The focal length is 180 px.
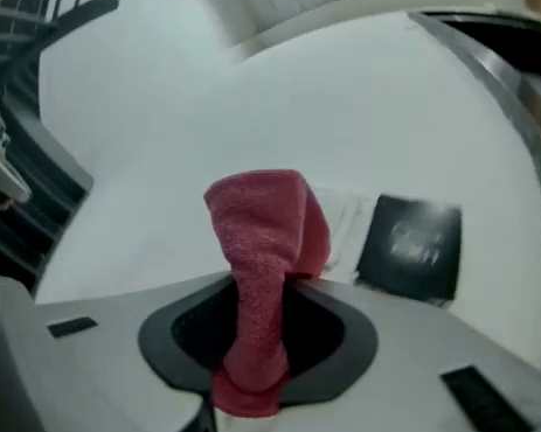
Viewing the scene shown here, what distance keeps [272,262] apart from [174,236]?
0.788ft

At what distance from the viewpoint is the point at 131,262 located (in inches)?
11.02

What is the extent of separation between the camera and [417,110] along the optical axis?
202 millimetres

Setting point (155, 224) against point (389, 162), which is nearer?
point (389, 162)

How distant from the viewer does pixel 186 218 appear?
28.5 cm

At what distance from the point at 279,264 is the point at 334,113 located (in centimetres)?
30.7

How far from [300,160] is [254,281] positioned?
20.7 cm

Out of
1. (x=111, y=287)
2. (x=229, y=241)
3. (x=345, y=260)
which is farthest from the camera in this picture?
(x=111, y=287)

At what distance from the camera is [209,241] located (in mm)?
236

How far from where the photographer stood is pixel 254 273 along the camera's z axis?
0.293ft

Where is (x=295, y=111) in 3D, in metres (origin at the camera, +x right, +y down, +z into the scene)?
(0.057, -0.227, 0.341)

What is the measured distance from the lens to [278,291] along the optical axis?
93 mm

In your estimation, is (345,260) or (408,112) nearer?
(345,260)

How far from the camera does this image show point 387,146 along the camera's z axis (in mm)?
198

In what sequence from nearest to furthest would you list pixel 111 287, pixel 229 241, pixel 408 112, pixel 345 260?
pixel 229 241 < pixel 345 260 < pixel 408 112 < pixel 111 287

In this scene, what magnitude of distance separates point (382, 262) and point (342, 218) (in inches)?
2.16

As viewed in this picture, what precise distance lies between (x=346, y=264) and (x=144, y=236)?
13.90 inches

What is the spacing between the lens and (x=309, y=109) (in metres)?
0.33

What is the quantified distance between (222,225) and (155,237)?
0.27 metres

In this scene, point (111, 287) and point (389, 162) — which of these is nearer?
point (389, 162)

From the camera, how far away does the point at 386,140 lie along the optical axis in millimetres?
203

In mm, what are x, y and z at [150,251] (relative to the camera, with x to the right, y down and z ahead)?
(-208, 70, 275)

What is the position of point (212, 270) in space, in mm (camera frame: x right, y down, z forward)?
(-69, 67, 208)
